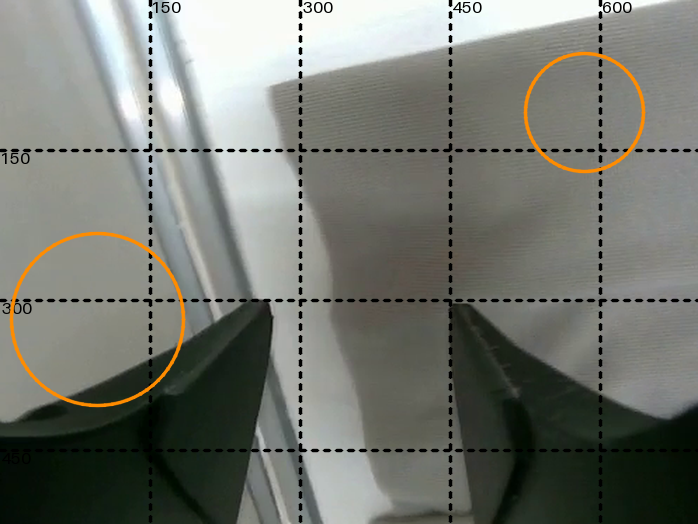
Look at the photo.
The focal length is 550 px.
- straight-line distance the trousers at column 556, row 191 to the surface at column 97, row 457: 13.6 cm
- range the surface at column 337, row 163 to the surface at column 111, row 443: 11.8 cm
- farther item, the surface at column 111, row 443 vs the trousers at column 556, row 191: The trousers at column 556, row 191
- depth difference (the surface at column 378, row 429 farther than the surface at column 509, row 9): 8.1 cm
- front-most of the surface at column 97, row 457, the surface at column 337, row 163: The surface at column 97, row 457
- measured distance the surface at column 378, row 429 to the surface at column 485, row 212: 10.0 cm
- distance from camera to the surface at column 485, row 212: 16.6 cm
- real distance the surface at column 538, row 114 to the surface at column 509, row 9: 2.9 cm
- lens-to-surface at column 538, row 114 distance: 14.8 cm
